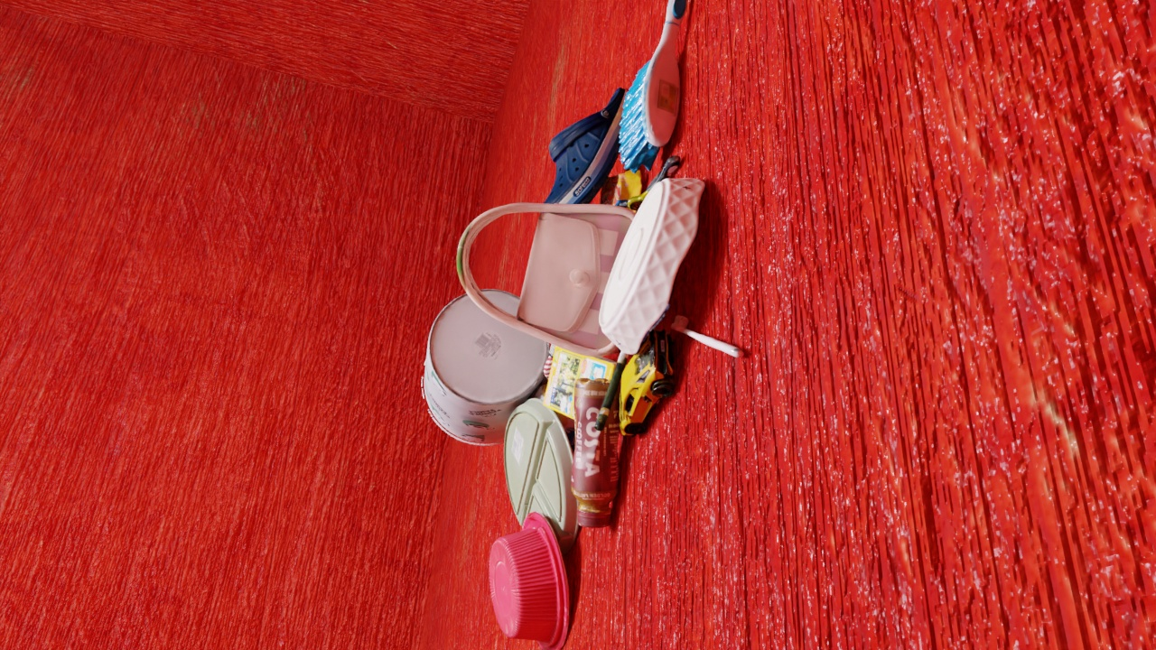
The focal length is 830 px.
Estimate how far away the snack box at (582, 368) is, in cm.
108.3
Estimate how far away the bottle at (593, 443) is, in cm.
99.0
